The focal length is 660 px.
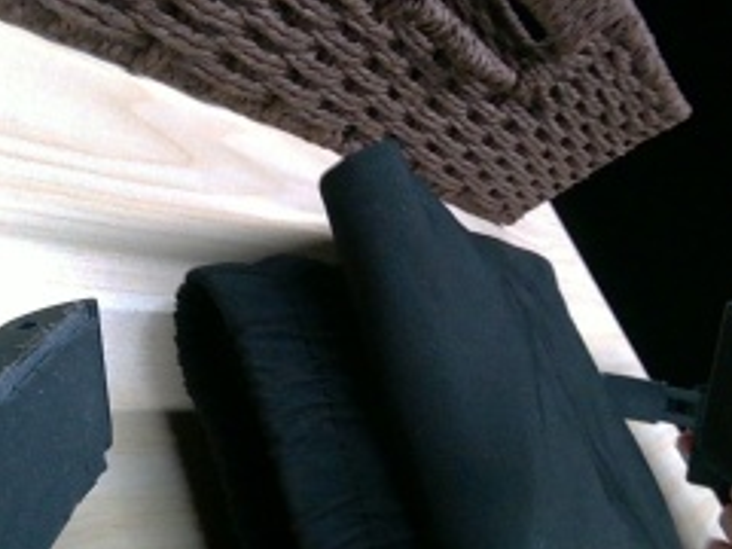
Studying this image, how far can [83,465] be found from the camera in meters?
0.084

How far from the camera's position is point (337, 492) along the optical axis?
0.330ft

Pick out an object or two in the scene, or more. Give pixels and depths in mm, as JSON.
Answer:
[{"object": "black cloth", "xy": [434, 422], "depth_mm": 105}]

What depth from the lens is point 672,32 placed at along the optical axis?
1.298 metres

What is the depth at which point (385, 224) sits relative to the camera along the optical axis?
0.110 metres

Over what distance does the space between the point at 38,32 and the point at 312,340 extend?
0.390 feet

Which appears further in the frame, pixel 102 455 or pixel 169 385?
pixel 169 385

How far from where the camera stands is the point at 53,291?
0.136 m

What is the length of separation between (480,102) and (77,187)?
18.2 cm

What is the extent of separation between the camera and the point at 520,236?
0.453 meters

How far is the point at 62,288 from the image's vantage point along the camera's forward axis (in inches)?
5.46

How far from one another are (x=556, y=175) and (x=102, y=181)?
0.285 meters

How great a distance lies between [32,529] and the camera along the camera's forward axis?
0.070 meters

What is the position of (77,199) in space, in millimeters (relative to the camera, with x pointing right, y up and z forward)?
(-69, 18, 156)

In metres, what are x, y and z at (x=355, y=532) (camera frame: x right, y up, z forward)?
(-0.002, -0.039, 0.099)

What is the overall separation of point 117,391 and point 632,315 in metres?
1.320

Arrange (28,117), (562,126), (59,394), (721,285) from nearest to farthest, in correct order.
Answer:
(59,394) < (28,117) < (562,126) < (721,285)

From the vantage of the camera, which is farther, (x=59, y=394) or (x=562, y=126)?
(x=562, y=126)
